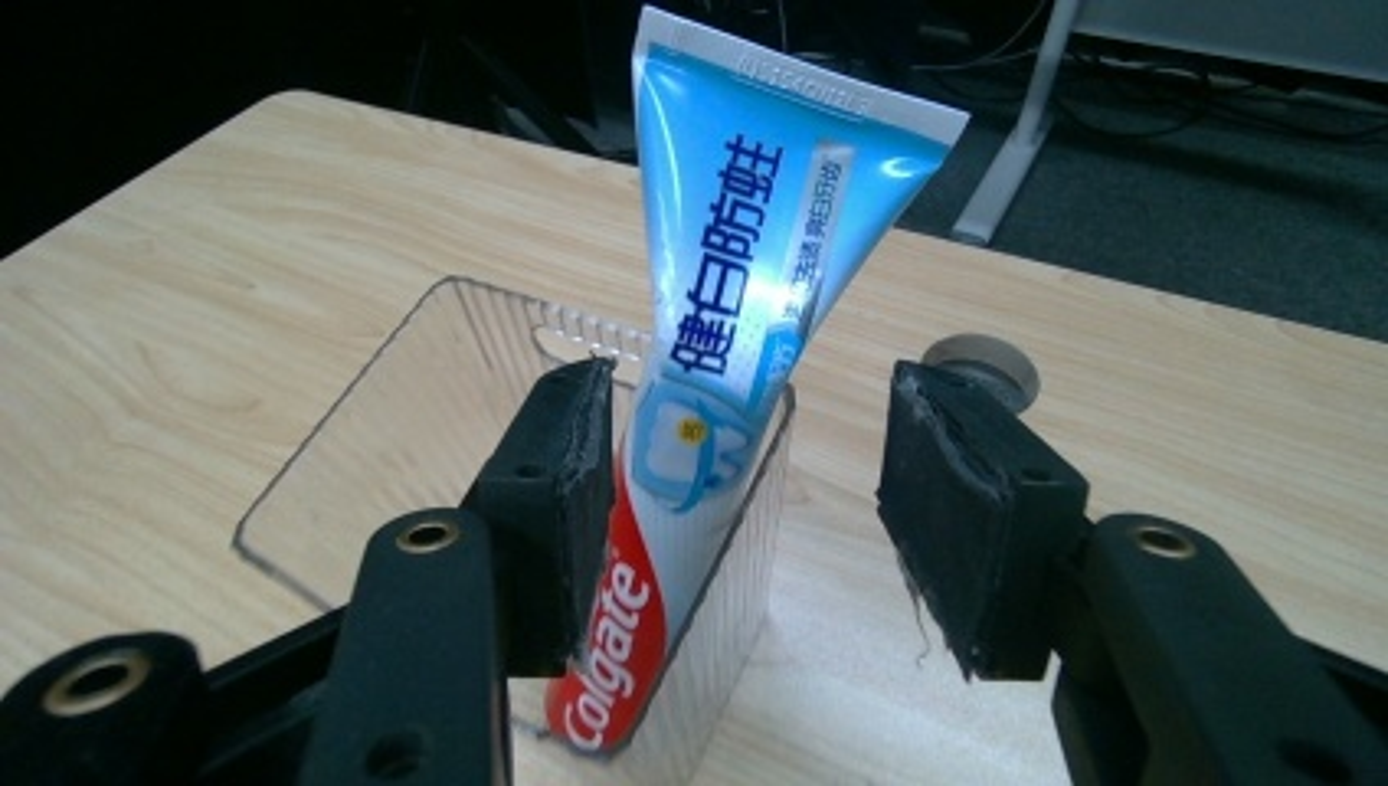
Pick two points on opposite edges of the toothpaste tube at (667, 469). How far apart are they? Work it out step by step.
Real span ≈ 13.1 cm
Endpoints: (575, 744), (804, 64)
Apparent span = √((804 − 575)² + (744 − 64)²) = 718 px
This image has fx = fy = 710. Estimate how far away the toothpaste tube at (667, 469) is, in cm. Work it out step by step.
Depth = focal length × real span / apparent span = 710 × 13.1 / 718 = 13.0 cm
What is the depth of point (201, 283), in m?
0.402
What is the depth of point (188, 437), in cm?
32.8
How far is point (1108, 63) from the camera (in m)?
1.627
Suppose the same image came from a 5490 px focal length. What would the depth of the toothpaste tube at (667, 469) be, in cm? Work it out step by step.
Depth = focal length × real span / apparent span = 5490 × 13.1 / 718 = 100.2 cm
